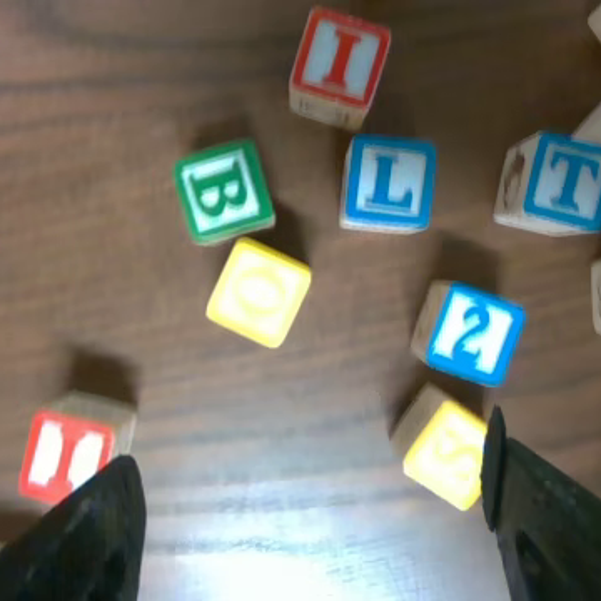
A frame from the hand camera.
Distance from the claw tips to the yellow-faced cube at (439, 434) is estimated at 11.3 cm.
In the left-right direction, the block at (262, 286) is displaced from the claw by 1.5 cm to the left.
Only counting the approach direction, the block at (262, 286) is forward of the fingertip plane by 10.4 cm.
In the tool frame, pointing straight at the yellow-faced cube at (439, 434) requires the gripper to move down.
